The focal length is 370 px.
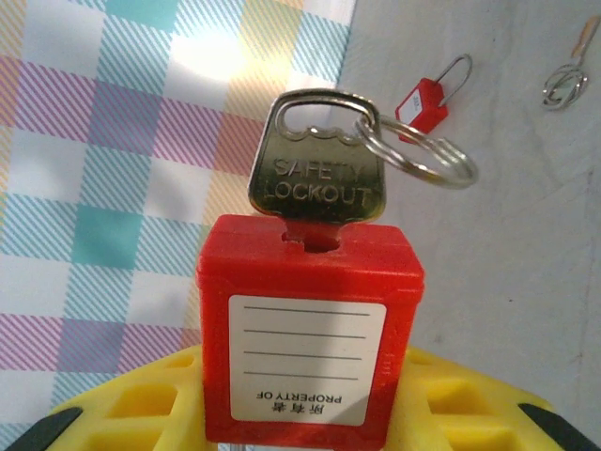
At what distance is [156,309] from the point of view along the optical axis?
0.587 meters

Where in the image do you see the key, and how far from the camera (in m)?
(317, 169), 0.060 m

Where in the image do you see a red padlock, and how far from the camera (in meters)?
(310, 324), 0.063 meters

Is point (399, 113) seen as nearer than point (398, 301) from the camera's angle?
No

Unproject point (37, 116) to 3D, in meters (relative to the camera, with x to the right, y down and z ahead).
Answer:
(-0.348, -0.149, 0.492)

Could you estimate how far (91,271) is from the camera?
21.67 inches

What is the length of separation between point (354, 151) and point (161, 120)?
536 mm

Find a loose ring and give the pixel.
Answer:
[562,87]

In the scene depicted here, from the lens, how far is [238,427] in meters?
0.073

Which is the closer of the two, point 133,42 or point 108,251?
point 133,42

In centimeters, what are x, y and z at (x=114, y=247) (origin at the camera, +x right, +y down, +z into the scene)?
(-27.2, 3.1, 55.2)

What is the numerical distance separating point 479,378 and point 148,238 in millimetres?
555

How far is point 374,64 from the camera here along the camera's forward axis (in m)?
0.471

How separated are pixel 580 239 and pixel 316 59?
47.8 centimetres

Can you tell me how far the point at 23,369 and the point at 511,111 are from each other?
703 millimetres

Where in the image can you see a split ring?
(418, 155)

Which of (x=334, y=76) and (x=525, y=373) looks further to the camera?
(x=334, y=76)

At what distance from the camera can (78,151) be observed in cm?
51.4

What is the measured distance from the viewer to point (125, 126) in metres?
0.524

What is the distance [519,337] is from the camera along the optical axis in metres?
0.219

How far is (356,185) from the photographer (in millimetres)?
61
